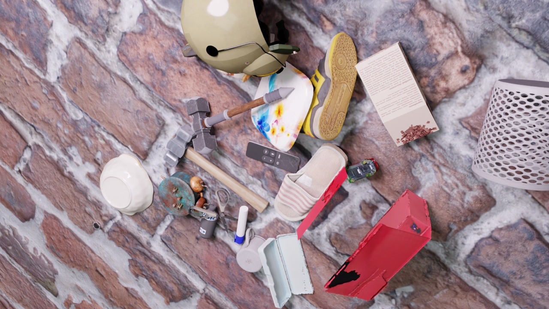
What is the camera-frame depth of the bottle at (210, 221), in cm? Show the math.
Edges: (214, 203), (204, 238)
Real size parallel to the image plane ≈ 10.5 cm
Apparent size = √((214 - 204)² + (238 - 203)²) = 36 px
Focal length ≈ 390 px
Distance from the camera = focal length × real size / apparent size = 390 × 10.5 / 36 = 113.8 cm
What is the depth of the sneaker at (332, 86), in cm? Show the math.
Edges: (347, 33), (316, 138)
Real size parallel to the image plane ≈ 24.7 cm
Apparent size = √((347 - 316)² + (138 - 33)²) = 109 px
Distance from the camera = focal length × real size / apparent size = 390 × 24.7 / 109 = 88.4 cm
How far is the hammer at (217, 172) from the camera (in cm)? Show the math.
Edges: (178, 127), (263, 211)
Real size parallel to the image plane ≈ 32.8 cm
Apparent size = √((263 - 178)² + (211 - 127)²) = 120 px
Distance from the camera = focal length × real size / apparent size = 390 × 32.8 / 120 = 106.6 cm
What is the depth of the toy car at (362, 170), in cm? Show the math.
Edges: (347, 175), (378, 164)
Real size parallel to the image plane ≈ 7.8 cm
Apparent size = √((378 - 347)² + (175 - 164)²) = 33 px
Distance from the camera = focal length × real size / apparent size = 390 × 7.8 / 33 = 92.2 cm
